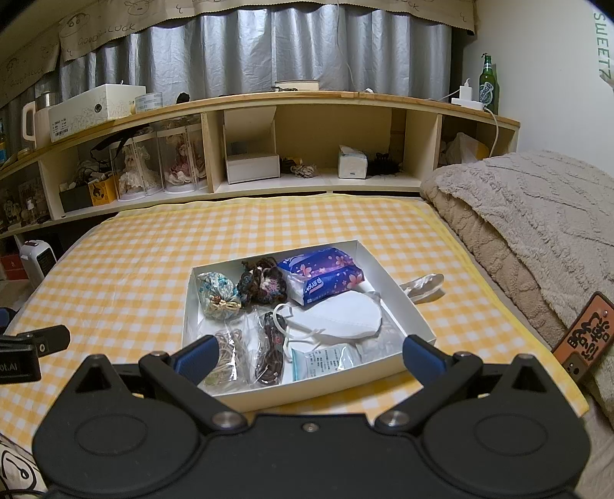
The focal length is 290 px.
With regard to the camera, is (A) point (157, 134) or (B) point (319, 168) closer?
(A) point (157, 134)

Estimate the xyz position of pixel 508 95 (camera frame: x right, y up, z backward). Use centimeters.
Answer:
(73.5, 64.7, -74.0)

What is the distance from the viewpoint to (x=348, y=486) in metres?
0.038

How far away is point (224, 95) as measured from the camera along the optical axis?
2.985 feet

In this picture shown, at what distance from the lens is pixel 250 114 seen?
0.782 m

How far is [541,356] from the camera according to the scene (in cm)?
31.9

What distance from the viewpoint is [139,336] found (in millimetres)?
396

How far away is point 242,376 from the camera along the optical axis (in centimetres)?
33.3

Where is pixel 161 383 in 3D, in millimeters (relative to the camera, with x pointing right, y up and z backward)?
(-42, -32, -66)

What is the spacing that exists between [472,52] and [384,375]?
1.349m

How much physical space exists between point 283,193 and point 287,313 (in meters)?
0.516

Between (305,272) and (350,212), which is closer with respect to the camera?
(305,272)

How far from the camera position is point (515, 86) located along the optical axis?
26.98 inches

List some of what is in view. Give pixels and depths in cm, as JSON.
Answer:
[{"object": "checkered bed", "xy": [134, 261], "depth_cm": 55.2}, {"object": "tissue pack", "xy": [321, 278], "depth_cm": 45.8}, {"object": "white box", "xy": [418, 324], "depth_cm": 37.4}]

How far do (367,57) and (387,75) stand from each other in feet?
0.350

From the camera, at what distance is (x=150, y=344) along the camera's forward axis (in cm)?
38.4

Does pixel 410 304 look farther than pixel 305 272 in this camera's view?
No

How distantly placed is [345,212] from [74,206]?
1.010 meters
